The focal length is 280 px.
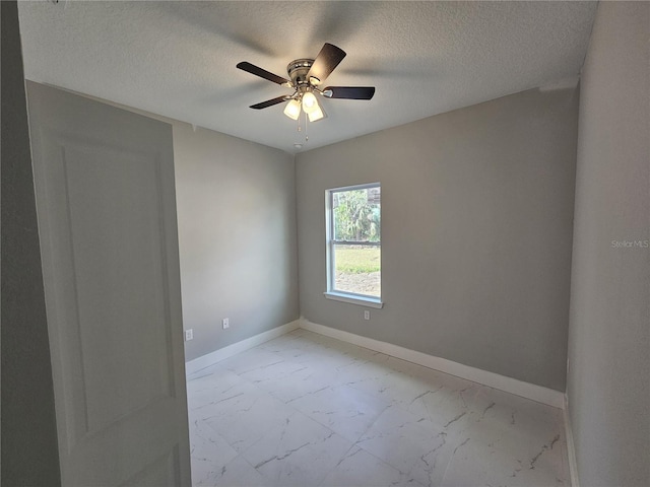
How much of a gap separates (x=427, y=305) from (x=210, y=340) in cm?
231

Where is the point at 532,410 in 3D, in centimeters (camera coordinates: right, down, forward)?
(160, 129, 216)

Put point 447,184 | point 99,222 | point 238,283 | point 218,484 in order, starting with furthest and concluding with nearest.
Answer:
1. point 238,283
2. point 447,184
3. point 218,484
4. point 99,222

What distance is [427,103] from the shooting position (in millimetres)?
2420

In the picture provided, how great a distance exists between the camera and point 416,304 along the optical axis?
2.91 m

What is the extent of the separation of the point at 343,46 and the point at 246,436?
2.62m

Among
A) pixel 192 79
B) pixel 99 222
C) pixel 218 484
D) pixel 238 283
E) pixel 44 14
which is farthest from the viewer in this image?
pixel 238 283

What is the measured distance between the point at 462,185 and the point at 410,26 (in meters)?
1.48

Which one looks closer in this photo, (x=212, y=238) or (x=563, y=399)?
(x=563, y=399)

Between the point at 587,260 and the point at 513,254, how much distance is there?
89 centimetres

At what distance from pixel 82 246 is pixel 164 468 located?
2.89 feet

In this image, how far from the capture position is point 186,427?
1163mm

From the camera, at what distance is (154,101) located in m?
2.30

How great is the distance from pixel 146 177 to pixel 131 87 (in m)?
1.60

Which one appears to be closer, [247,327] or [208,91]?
[208,91]

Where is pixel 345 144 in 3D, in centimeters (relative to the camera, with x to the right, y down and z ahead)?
(25, -119, 335)

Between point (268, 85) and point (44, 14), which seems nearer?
point (44, 14)

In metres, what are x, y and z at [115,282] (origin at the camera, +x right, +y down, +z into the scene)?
(-0.69, 0.13, 0.92)

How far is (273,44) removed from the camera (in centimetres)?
160

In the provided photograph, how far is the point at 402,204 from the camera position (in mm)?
2947

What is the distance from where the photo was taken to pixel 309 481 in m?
1.61

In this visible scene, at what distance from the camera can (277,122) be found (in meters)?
2.77

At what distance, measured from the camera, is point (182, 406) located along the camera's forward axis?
1.14 m
